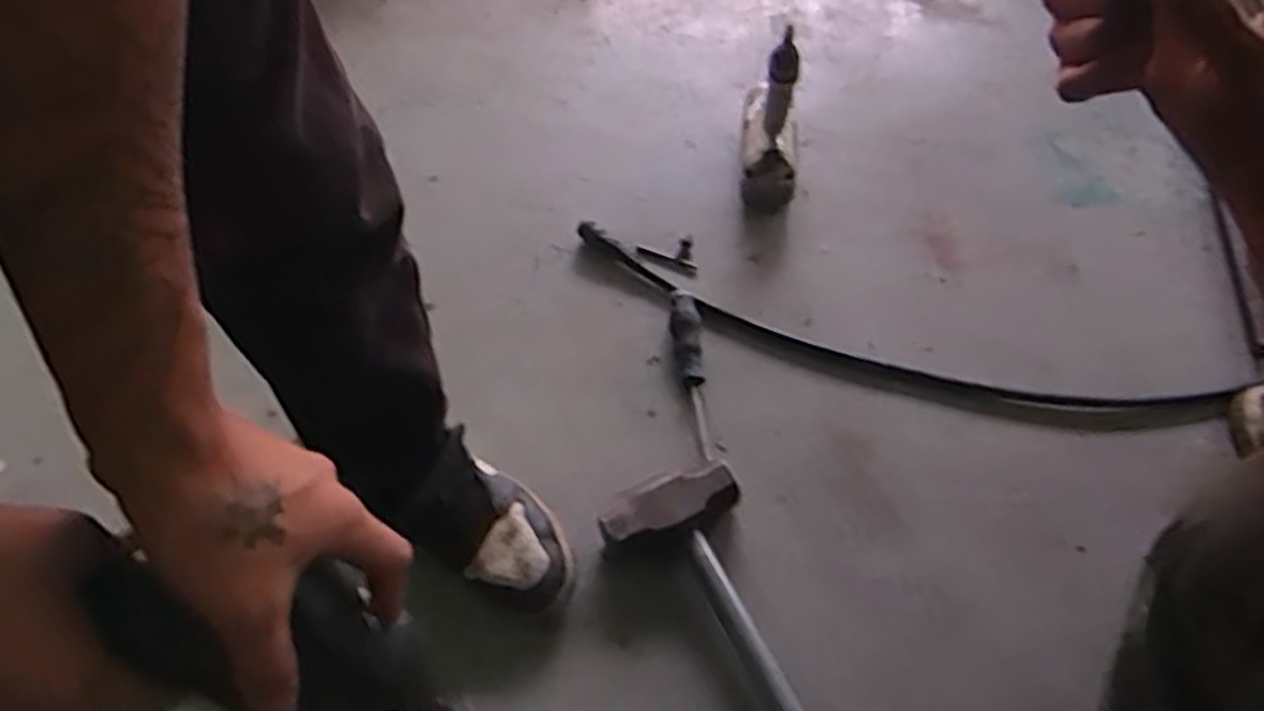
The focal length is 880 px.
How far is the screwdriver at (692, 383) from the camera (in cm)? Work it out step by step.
Edges: (680, 290), (703, 459)
Actual span across the view ≈ 18.0 cm
Span in pixels = √((703 - 680)² + (459 - 290)²) = 171 px
Distance from the camera = focal length · actual span / span in pixels = 880 · 18.0 / 171 = 92.6 cm
